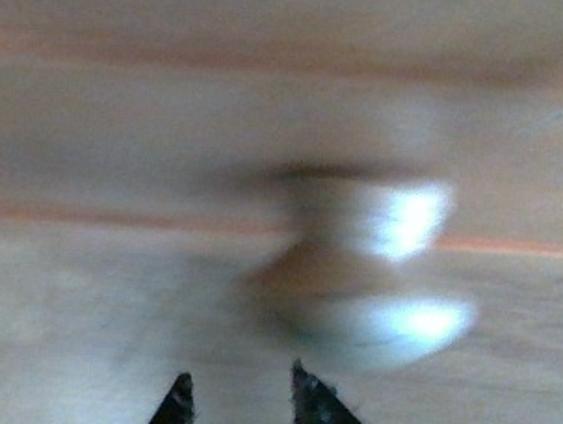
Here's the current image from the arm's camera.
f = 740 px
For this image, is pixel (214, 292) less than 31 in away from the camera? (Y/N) Y
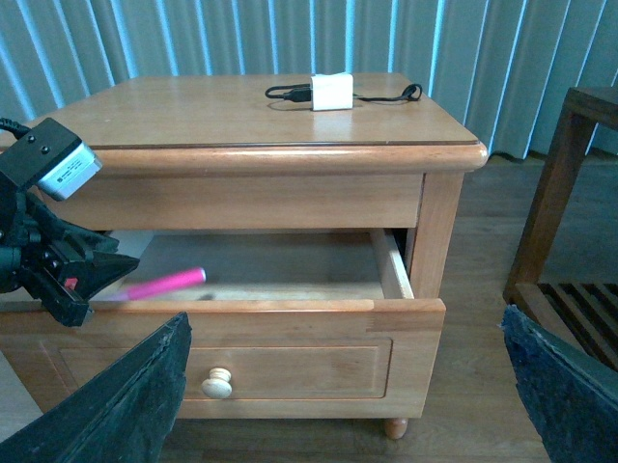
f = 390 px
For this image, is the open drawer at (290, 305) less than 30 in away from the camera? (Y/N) Y
